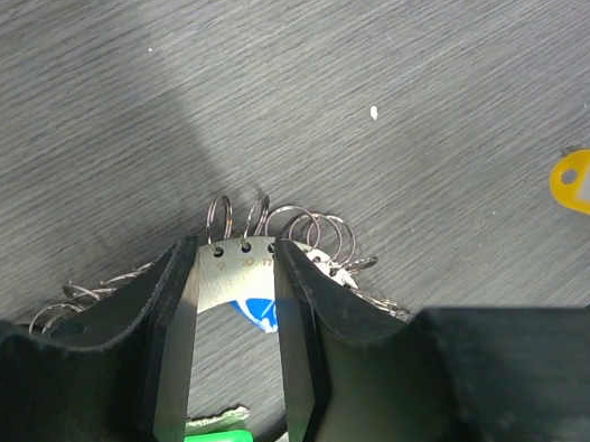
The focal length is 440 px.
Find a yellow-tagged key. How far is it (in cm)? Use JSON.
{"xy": [576, 178], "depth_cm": 15.7}
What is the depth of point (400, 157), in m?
0.198
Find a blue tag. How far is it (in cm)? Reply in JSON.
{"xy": [260, 310], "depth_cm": 18.4}
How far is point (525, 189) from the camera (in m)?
0.232
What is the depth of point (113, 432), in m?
0.060
